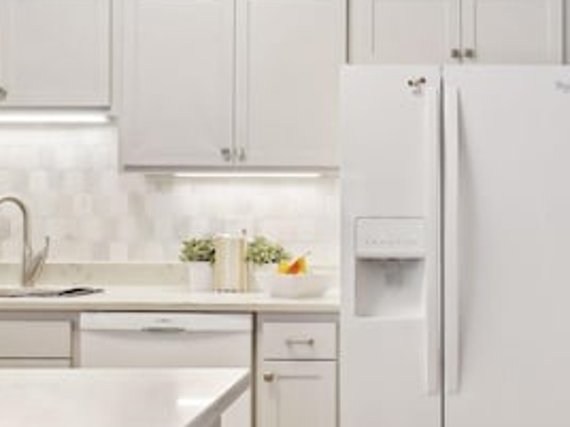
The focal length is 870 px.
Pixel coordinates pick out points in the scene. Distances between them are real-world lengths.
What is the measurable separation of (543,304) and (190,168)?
149 centimetres

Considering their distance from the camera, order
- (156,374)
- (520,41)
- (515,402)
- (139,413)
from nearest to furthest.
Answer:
(139,413) < (156,374) < (515,402) < (520,41)

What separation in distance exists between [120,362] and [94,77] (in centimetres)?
113

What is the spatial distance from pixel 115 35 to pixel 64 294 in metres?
1.05

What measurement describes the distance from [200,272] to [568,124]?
161 cm

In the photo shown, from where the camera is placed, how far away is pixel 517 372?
2833mm

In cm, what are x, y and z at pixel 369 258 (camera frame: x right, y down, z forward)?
(29, 15, 296)

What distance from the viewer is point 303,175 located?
141 inches

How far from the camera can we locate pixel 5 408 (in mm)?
1269

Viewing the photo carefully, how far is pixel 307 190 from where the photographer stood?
376 centimetres

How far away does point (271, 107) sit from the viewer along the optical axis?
3.48m

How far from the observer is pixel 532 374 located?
9.27 feet

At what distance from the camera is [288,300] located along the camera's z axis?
10.7 ft

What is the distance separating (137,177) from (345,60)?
107 cm

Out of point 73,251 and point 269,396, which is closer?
point 269,396

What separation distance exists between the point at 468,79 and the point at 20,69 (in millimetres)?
1806

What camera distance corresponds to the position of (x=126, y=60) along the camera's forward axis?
3.56 m

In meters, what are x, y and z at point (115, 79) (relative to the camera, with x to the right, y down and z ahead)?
(-0.65, -0.52, 3.58)

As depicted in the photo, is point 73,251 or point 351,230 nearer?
point 351,230

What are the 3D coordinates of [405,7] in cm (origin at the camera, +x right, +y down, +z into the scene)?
(47, -81, 342)

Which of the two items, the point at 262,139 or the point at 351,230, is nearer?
the point at 351,230

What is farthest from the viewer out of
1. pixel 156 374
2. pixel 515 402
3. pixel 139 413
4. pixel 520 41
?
pixel 520 41

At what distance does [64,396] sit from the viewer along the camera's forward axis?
1352 mm
